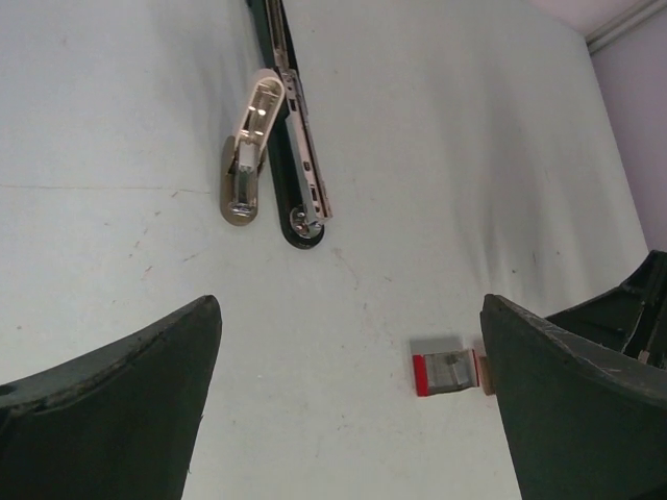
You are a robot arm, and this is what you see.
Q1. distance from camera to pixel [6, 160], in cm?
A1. about 27.8 cm

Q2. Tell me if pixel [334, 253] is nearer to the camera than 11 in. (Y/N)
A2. N

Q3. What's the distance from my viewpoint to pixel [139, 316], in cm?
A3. about 29.2 cm

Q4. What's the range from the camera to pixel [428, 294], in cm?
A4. about 42.7 cm

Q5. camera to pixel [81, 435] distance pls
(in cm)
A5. about 7.6 cm

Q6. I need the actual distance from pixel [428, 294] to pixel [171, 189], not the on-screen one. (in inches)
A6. about 9.7 in

